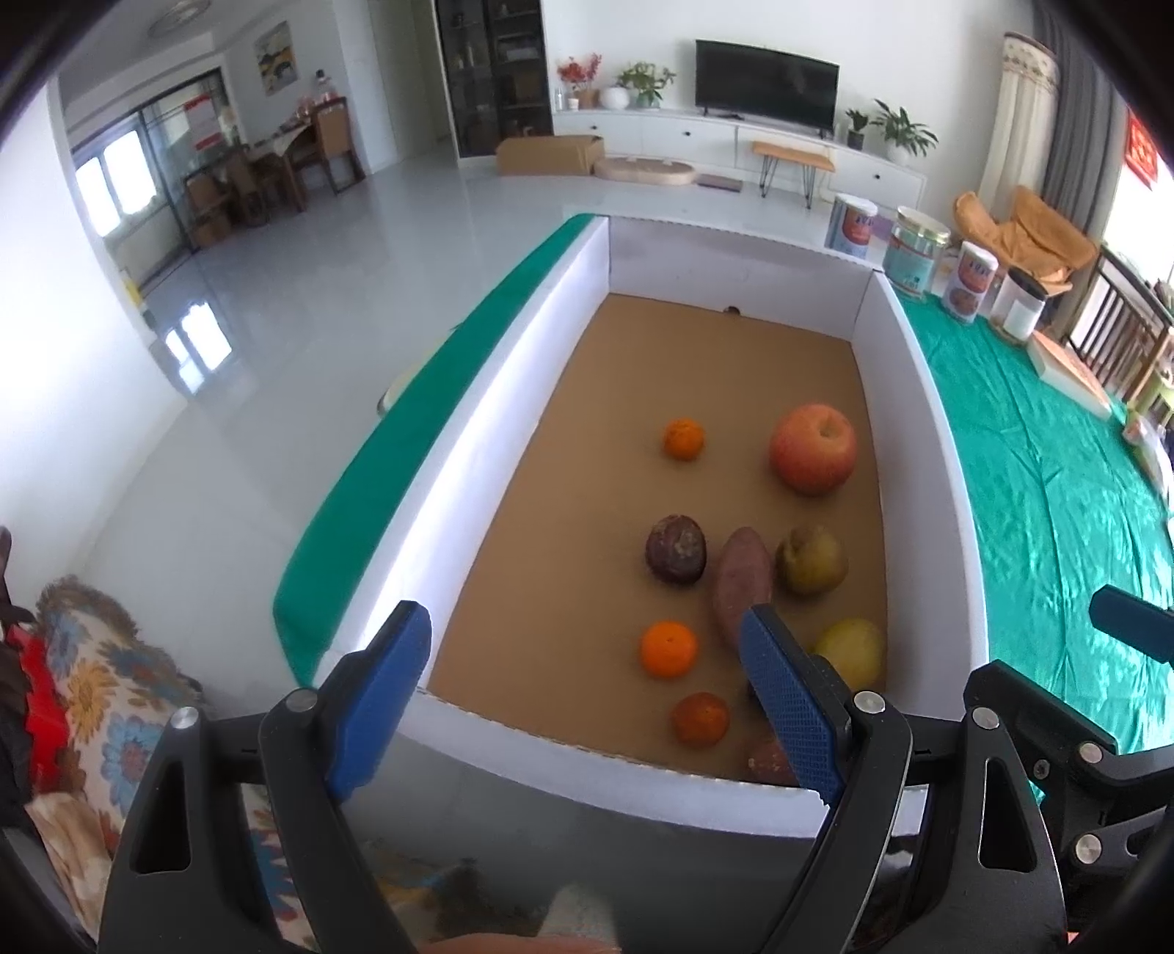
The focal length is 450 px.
**Test: the dark wrinkled fruit at (674, 551) width greater than 24 mm?
(A) Yes
(B) No**
A

